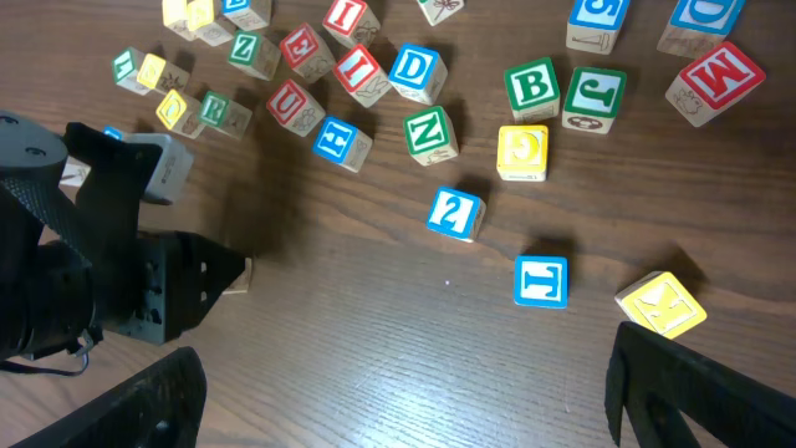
> How far left/right must the TCP travel to sit in line with the yellow cube at [659, 305]?
5.7 inches to the right
> How far to the left or right of where the gripper is pointing is the blue-edged cube at [540, 271]?
3.5 inches to the right
> distance left right from fingers to the blue-faced cube at [343, 144]?
1.5 inches to the left
> how far ahead of the gripper tips is the yellow cube at [659, 305] along its axis
4.4 inches
> Along the line the hand is pointing, how far ahead of the fingertips does the blue-faced cube at [343, 144] lie?
8.9 inches
> how far is the blue-edged cube at [540, 271] in front of gripper along the direction its pointing
5.5 inches
